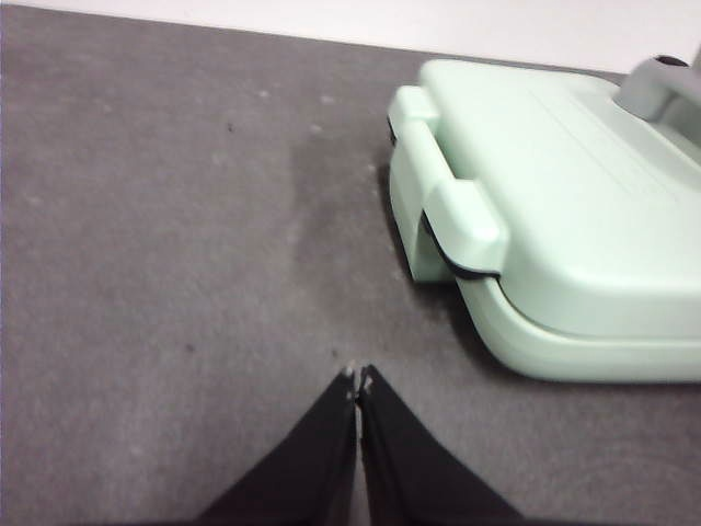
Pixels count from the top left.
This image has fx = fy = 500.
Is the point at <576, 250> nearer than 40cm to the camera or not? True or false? True.
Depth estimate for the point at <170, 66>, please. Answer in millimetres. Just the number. 515
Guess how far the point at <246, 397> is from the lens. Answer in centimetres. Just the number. 23.2
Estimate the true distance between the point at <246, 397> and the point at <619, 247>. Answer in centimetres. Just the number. 17.9
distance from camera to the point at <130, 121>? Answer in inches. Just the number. 16.3
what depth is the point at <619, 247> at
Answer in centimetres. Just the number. 21.6
